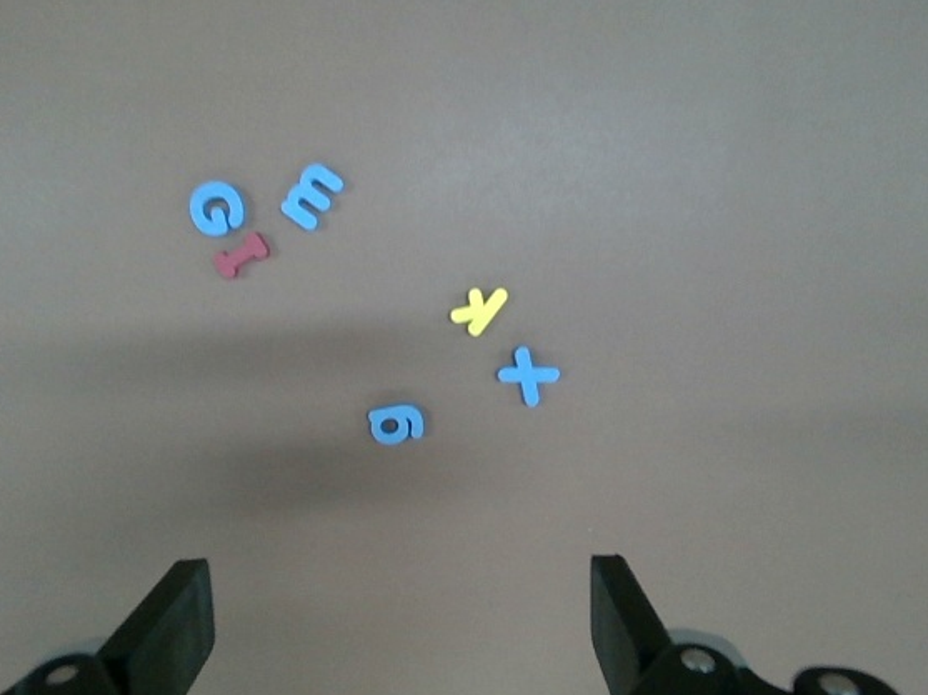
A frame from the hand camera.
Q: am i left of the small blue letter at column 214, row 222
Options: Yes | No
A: No
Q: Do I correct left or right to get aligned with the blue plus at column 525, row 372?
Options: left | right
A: right
